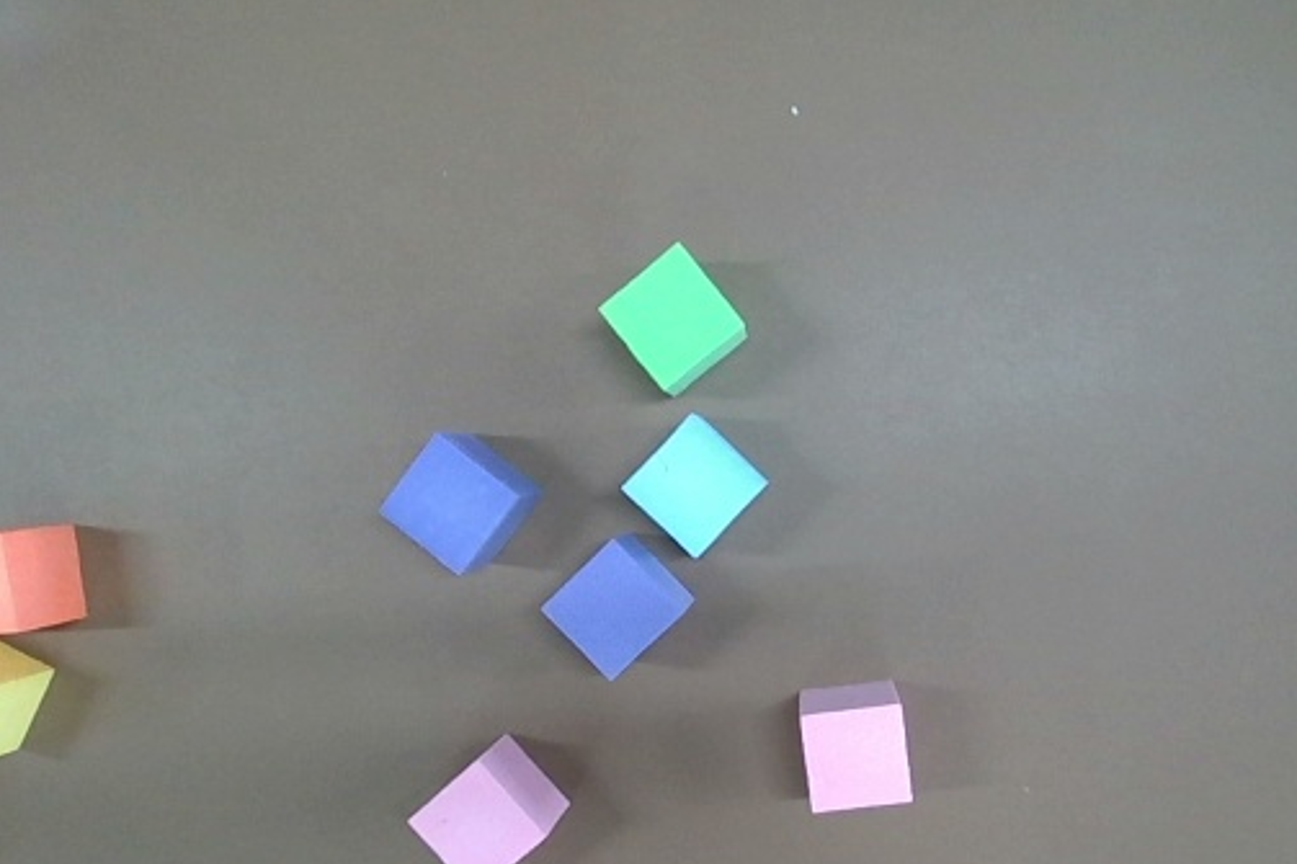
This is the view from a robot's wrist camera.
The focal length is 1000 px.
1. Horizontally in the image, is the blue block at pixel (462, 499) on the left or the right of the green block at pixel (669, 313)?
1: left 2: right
1
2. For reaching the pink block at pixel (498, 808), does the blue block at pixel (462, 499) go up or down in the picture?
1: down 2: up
1
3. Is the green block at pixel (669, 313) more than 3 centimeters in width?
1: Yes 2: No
1
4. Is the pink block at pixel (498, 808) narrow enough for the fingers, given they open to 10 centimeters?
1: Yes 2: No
1
